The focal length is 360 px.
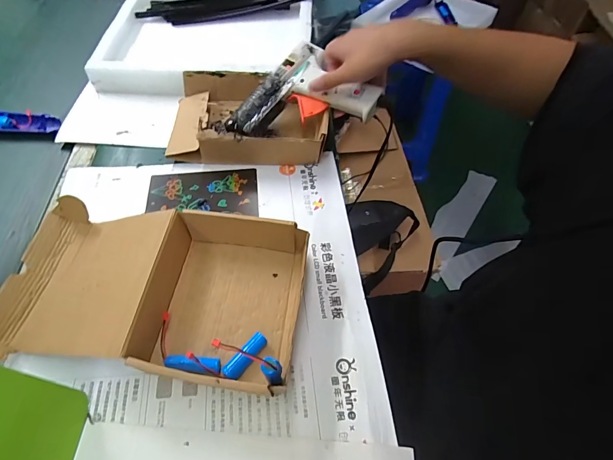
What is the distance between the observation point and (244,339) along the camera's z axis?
1.171ft

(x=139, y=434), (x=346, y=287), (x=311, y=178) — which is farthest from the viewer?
(x=311, y=178)

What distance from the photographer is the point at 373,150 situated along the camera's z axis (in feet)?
3.417

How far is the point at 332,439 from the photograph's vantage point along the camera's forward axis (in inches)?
12.46

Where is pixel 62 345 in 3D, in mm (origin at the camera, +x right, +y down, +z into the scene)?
(-230, 108, 318)

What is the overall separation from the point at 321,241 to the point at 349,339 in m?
0.118

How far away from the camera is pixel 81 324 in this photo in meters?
0.328

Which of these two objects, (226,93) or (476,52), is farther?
(226,93)

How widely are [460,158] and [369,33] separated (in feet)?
3.488

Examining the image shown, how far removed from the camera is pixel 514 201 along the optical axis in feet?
4.419

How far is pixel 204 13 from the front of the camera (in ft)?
2.096

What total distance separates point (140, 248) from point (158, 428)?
0.173 m

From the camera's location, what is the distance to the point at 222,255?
411 millimetres

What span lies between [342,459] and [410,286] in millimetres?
577

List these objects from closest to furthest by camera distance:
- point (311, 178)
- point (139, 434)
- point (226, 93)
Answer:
point (139, 434)
point (311, 178)
point (226, 93)

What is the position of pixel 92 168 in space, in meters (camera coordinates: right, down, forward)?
(-0.296, -0.085, 0.469)

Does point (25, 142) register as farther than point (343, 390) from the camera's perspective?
Yes

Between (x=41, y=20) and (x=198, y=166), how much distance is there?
57.2 centimetres

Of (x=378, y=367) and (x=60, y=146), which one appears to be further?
(x=60, y=146)

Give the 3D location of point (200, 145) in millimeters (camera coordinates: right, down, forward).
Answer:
(-138, -110, 454)

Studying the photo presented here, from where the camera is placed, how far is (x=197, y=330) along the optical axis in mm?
360

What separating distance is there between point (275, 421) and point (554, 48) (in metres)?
0.463

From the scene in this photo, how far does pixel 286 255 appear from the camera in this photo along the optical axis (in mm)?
411
